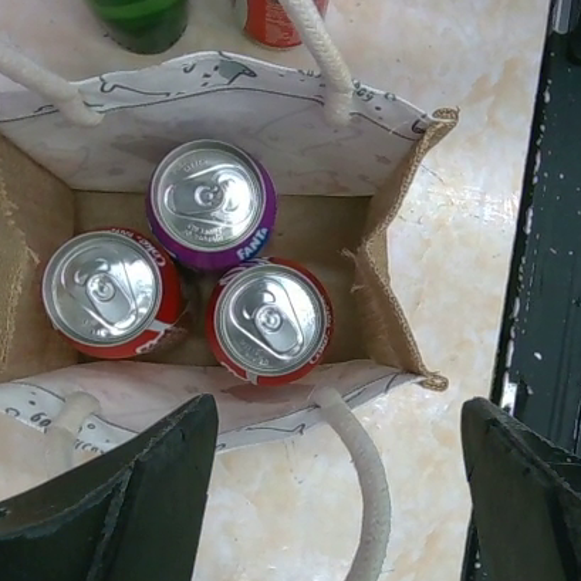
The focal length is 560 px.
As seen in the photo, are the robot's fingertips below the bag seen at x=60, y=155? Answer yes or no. Yes.
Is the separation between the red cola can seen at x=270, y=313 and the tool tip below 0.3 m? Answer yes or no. Yes
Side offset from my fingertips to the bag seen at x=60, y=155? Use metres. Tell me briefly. Just about 0.147 m to the left.
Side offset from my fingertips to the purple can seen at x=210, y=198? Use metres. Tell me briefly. 0.062 m to the left, more or less.
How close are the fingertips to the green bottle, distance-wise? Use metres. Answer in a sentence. It's 0.310 m.
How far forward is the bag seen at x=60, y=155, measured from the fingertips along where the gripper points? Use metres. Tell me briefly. About 0.176 m along the axis.
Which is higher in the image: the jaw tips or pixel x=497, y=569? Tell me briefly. The jaw tips are higher in the image.
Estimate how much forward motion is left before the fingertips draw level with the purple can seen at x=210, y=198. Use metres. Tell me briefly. 0.141 m in the pointing direction.
